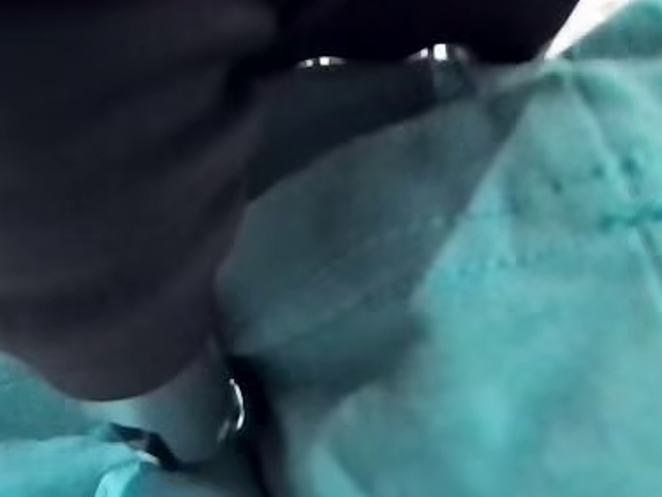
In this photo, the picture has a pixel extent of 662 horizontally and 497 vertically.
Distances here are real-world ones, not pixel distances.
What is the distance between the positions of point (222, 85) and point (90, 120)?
0.02 meters

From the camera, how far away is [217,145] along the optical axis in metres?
0.08

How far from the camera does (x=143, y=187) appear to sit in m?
0.07

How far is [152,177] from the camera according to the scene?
0.07 metres

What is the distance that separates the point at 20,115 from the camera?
61 mm

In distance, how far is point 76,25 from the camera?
58 millimetres

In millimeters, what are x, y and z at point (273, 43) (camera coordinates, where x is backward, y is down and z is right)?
(-82, -29, -8)

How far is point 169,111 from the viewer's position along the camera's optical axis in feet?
0.23

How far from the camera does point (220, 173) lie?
0.08 m

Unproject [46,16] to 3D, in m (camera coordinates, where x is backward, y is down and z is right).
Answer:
(-0.057, -0.024, -0.029)

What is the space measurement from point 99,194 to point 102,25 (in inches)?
0.84

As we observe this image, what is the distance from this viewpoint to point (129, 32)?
0.06 metres

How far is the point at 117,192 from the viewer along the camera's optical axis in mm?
73

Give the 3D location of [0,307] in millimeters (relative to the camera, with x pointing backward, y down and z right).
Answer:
(-82, 9, -52)
